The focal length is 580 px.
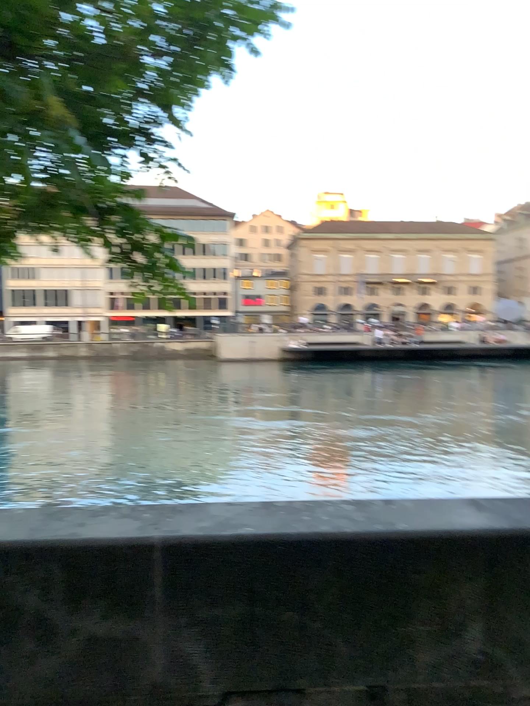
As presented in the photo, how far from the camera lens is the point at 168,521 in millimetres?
2312

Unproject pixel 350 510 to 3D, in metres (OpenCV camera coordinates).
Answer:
(0.35, 0.66, 2.33)

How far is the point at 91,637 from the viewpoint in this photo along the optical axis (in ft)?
7.19

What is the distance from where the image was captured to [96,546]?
2184 millimetres

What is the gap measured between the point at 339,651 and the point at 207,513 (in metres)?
0.73

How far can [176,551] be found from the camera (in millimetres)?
2199

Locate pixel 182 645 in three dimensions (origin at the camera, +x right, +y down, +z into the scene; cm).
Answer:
(-31, 114, 221)

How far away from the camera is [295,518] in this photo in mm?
2320

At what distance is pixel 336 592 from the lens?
2.23m

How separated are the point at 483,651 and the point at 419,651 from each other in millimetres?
253

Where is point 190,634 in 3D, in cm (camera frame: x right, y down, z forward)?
(-28, 110, 221)

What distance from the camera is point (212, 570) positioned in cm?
221

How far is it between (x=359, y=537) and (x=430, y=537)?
280mm

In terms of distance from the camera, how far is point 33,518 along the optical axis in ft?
7.51

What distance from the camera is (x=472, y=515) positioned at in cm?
228
